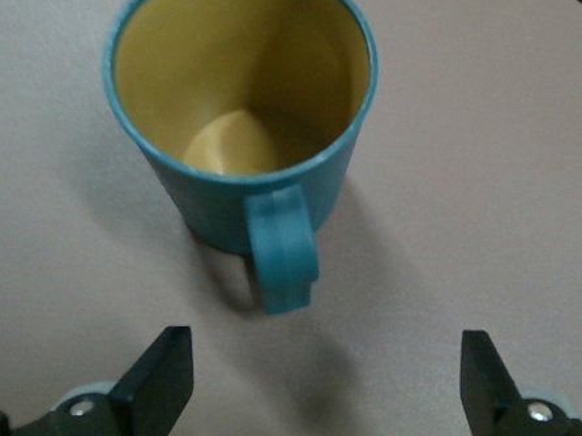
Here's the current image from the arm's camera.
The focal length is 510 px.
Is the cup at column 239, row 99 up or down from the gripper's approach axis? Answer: up
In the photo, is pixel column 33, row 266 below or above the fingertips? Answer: above
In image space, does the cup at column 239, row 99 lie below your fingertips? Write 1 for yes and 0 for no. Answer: 0
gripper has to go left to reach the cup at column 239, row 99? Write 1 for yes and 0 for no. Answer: 1
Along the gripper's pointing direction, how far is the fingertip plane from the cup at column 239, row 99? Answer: 85 millimetres
